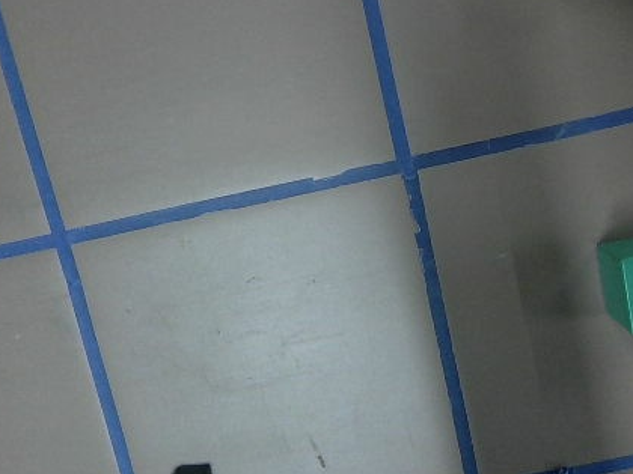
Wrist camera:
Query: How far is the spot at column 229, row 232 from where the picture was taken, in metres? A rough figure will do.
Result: 0.48 m
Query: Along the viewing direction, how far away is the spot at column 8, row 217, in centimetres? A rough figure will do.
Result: 49 cm
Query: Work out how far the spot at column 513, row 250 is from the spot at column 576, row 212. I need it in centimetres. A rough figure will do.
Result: 5 cm
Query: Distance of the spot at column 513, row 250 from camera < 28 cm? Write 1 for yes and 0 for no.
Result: 0
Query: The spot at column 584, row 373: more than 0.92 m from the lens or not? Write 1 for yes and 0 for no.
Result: 0
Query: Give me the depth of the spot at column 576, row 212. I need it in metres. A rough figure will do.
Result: 0.46 m
